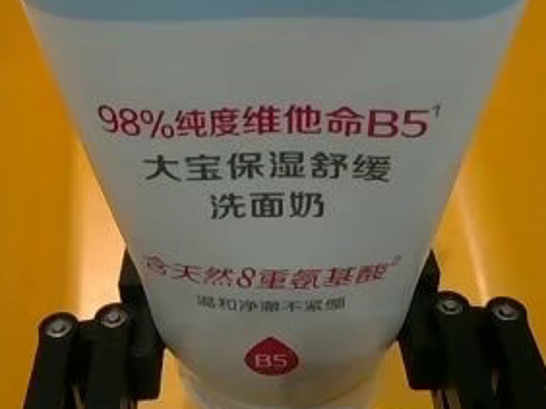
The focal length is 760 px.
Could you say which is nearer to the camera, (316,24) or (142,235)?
(316,24)

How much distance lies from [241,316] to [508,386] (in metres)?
0.05

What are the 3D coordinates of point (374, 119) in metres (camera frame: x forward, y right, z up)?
(0.098, 0.013, 0.011)

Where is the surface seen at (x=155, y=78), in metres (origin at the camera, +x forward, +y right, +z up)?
(0.091, -0.014, 0.015)

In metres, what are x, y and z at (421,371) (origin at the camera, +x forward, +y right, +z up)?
(0.157, 0.030, -0.033)

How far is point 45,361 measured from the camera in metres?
0.15

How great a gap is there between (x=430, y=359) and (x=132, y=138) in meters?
0.08

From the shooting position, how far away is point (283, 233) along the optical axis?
0.386 ft

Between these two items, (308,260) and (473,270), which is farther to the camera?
(473,270)

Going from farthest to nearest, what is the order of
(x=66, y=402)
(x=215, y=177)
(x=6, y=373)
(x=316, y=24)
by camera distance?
(x=6, y=373)
(x=66, y=402)
(x=215, y=177)
(x=316, y=24)

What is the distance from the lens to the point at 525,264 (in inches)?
11.84

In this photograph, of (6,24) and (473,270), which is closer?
(6,24)

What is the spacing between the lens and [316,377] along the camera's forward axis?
15.6cm

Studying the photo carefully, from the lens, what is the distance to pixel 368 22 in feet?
0.28

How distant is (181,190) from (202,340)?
47mm

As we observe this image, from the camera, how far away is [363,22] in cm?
8.4

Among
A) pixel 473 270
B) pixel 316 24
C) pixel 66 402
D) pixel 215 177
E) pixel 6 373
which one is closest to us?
pixel 316 24

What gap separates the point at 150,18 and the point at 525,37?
23.8cm

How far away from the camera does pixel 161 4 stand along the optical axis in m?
0.08

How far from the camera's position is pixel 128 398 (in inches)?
5.71

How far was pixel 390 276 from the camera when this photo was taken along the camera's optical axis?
136 millimetres
